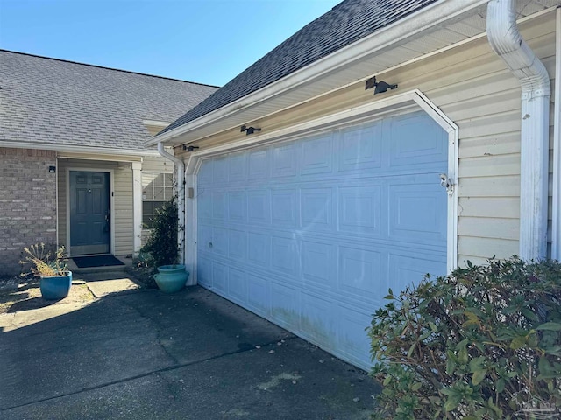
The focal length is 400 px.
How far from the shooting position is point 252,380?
12.7 ft

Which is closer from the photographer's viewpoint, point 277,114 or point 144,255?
point 277,114

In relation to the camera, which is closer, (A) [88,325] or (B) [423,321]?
(B) [423,321]

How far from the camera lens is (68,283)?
689cm

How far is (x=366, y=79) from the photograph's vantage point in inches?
149

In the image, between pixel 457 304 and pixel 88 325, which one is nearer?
pixel 457 304

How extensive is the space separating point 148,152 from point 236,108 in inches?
219

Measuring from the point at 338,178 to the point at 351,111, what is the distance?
0.76m

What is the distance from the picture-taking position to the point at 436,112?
3.19 meters

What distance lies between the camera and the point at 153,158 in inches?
431

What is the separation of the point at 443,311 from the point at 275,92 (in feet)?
10.00

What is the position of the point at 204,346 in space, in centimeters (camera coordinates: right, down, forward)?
(-91, 164, 474)

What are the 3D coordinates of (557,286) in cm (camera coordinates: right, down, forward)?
(127, 35, 180)

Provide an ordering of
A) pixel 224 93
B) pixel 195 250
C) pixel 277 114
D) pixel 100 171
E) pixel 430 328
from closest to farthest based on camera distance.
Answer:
pixel 430 328 < pixel 277 114 < pixel 224 93 < pixel 195 250 < pixel 100 171

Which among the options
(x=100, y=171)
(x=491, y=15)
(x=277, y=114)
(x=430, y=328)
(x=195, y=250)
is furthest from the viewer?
(x=100, y=171)

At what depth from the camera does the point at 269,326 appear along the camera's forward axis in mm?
5461

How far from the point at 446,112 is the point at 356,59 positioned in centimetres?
84

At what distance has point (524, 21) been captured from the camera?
262cm

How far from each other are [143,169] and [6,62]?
4.93 meters

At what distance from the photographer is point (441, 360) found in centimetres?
192

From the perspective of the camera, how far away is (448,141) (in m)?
3.19

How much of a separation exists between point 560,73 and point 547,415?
6.53 ft

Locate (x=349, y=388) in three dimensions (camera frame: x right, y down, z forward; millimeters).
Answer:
(640, 1667, 3676)
